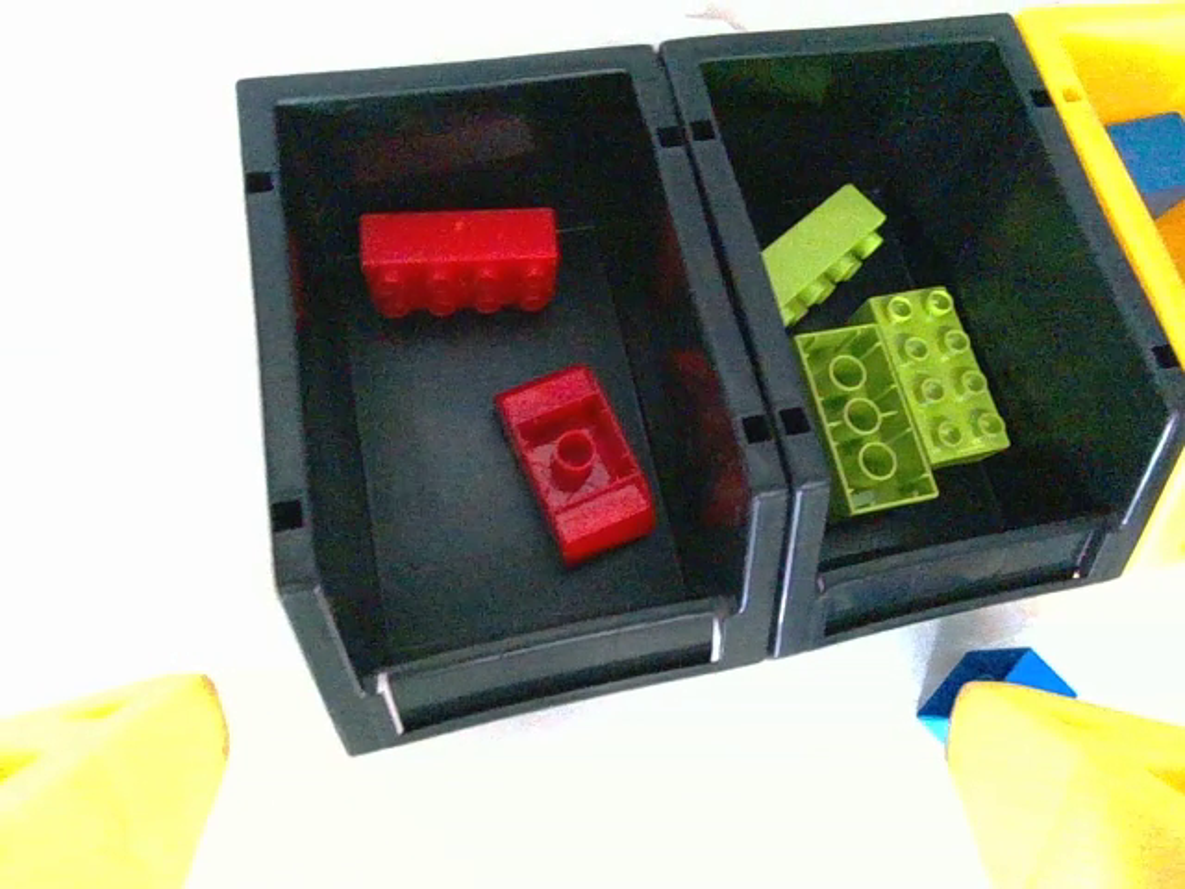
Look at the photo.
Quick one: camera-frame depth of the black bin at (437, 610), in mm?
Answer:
235 mm
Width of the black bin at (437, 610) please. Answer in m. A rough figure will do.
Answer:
0.12 m
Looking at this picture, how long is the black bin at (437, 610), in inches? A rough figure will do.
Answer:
7 in
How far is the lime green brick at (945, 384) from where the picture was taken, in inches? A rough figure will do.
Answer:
10 in
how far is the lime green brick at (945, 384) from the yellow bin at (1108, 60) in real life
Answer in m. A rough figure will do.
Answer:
0.12 m
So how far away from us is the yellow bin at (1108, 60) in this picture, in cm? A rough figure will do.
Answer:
25 cm
